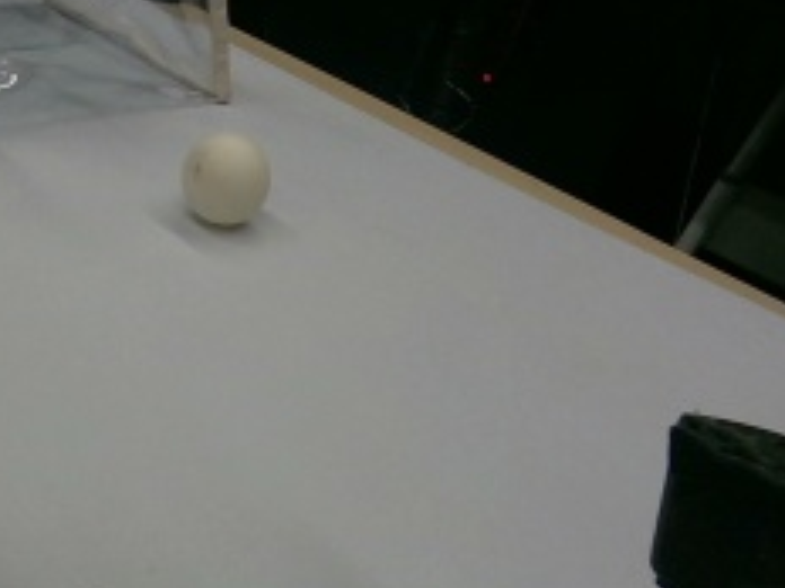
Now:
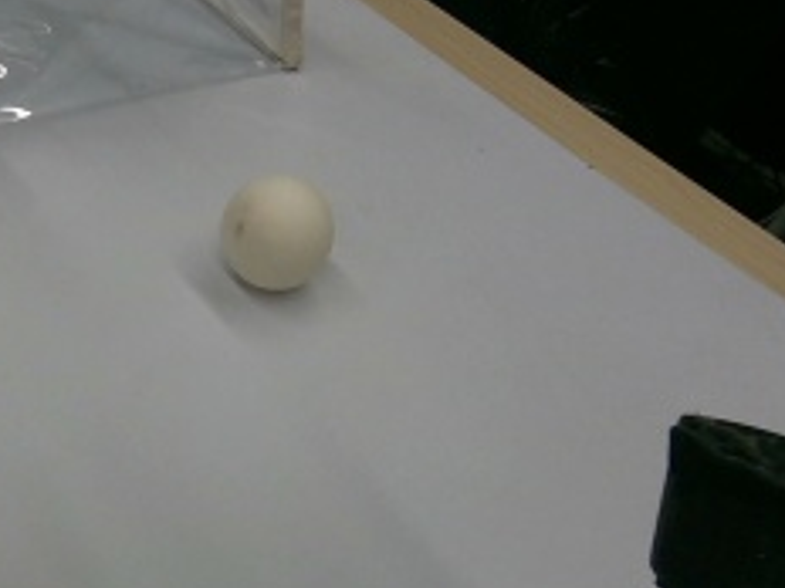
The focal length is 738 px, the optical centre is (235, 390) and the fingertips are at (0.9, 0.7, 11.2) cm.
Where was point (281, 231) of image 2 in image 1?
[229, 170]
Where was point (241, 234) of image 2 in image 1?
[199, 173]
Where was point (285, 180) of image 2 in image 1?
[230, 135]
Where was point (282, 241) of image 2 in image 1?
[231, 178]
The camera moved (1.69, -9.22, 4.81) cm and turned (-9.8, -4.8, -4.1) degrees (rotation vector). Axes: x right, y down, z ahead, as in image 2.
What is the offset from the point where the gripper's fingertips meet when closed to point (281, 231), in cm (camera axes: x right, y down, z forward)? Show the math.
In image 1: (229, 170)
Lens distortion: small
Without the rotation = (229, 170) rotated by (9.8, 4.8, 4.1) degrees = (314, 25)
Shift in y = 25 - 231 = -206 px
Pixels from centre = 25 - 390 = -365 px
Depth = (focal length × move down - pixels from centre × move ahead) / shift = (738 × (-9.22) - (-365) × 4.81) / (-206) = (-6804.36 - (-1755.65)) / (-206) = -5048.71 / (-206) = 24.5 cm
Right of the camera = (x - centre x) × depth / focal length = (281 - 235) × 24.5 / 738 = 1.5 cm
Down from the camera = (y - centre y) × depth / focal length = (231 - 390) × 24.5 / 738 = -5.3 cm
From the fingertips = (right, down, depth) - fingertips = (1.5, -5.3, 24.5) - (0.9, 0.7, 11.2) = (0.6, -6.0, 13.3) cm
Between the fingers? no
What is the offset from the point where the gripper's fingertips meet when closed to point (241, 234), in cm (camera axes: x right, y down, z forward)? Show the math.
In image 1: (199, 173)
Lens distortion: small
Without the rotation = (199, 173) rotated by (9.8, 4.8, 4.1) degrees = (282, 27)
Shift in y = 27 - 234 = -207 px
Pixels from centre = 27 - 390 = -363 px
Depth = (focal length × move down - pixels from centre × move ahead) / shift = (738 × (-9.22) - (-363) × 4.81) / (-207) = (-6804.36 - (-1746.03)) / (-207) = -5058.33 / (-207) = 24.4 cm
Right of the camera = (x - centre x) × depth / focal length = (241 - 235) × 24.4 / 738 = 0.2 cm
Down from the camera = (y - centre y) × depth / focal length = (234 - 390) × 24.4 / 738 = -5.2 cm
From the fingertips = (right, down, depth) - fingertips = (0.2, -5.2, 24.4) - (0.9, 0.7, 11.2) = (-0.7, -5.9, 13.2) cm
Between the fingers? no
